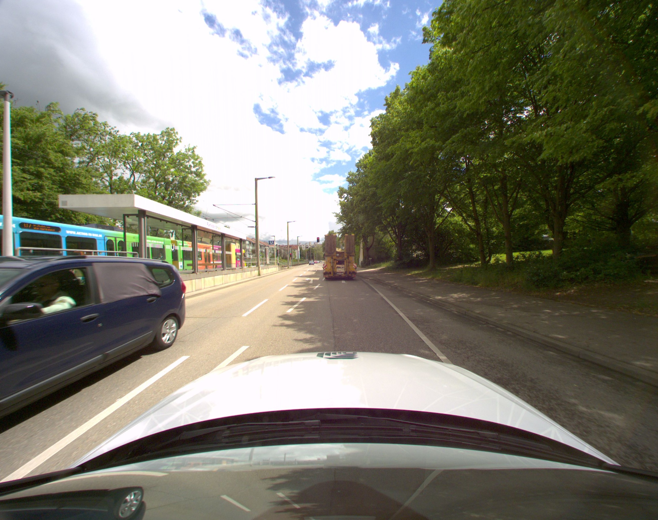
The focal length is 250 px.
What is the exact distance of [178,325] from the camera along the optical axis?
15.8 ft

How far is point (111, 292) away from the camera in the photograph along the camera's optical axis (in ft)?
11.4

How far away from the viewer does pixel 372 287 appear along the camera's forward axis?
45.0 feet

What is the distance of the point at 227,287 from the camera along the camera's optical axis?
564 inches

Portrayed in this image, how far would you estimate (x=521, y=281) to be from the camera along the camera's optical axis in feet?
29.7

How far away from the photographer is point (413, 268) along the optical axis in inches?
982

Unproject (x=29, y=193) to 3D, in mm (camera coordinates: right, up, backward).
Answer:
(-16329, 3422, -13214)

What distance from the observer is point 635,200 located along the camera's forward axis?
46.7ft

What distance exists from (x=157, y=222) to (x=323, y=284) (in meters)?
9.33

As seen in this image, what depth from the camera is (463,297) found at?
28.7 ft

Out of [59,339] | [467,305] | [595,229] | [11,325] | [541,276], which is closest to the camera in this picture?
[11,325]

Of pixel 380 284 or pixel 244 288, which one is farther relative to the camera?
pixel 380 284

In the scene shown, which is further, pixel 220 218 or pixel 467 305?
pixel 220 218

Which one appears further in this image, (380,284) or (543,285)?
(380,284)

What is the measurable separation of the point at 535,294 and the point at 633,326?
366cm

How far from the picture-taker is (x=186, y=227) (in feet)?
38.5

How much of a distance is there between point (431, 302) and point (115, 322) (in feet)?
28.1

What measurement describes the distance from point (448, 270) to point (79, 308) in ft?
61.1

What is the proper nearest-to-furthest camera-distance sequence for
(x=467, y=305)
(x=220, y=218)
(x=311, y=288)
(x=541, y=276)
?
(x=467, y=305) → (x=541, y=276) → (x=311, y=288) → (x=220, y=218)

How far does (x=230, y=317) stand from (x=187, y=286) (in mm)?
2083

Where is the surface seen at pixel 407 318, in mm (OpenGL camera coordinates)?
(1933, -1535, -6423)

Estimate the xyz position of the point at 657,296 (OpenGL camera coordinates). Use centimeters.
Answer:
(757, -88, -576)

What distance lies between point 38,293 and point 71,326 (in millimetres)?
1292
